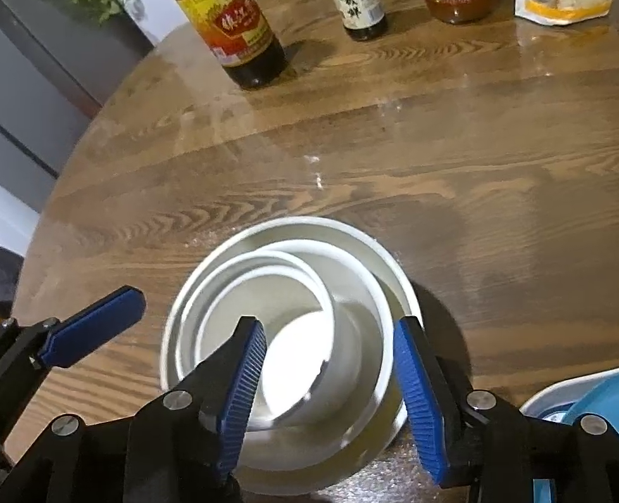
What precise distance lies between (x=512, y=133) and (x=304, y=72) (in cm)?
20.2

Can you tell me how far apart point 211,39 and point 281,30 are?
0.412ft

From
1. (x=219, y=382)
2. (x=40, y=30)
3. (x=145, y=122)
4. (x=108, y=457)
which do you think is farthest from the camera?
(x=40, y=30)

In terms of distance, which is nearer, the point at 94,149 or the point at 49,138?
the point at 94,149

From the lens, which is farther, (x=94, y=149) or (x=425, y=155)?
(x=94, y=149)

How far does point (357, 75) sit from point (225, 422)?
30.5 centimetres

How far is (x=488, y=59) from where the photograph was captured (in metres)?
0.265

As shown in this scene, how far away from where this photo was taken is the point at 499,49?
265 mm

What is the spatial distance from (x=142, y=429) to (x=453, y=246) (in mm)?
192

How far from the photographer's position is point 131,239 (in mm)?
333

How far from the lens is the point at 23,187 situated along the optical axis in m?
1.323

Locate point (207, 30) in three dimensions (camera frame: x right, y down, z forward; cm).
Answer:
(-9.1, -18.9, 29.2)

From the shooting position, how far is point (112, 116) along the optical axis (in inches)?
18.62

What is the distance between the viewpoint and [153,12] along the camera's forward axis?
1.080 metres

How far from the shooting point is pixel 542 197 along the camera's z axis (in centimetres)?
20.5

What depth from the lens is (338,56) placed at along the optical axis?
333mm

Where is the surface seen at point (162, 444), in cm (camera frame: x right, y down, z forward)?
(-3.0, 4.0, 6.9)

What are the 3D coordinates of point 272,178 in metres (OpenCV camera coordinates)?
(-0.029, -0.055, 0.295)

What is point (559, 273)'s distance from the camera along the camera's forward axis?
184 millimetres

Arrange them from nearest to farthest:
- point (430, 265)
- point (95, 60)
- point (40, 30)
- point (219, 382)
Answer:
1. point (219, 382)
2. point (430, 265)
3. point (40, 30)
4. point (95, 60)

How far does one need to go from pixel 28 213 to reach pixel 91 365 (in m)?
1.727

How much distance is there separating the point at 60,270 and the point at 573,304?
457 millimetres

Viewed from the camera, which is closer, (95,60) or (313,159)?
(313,159)
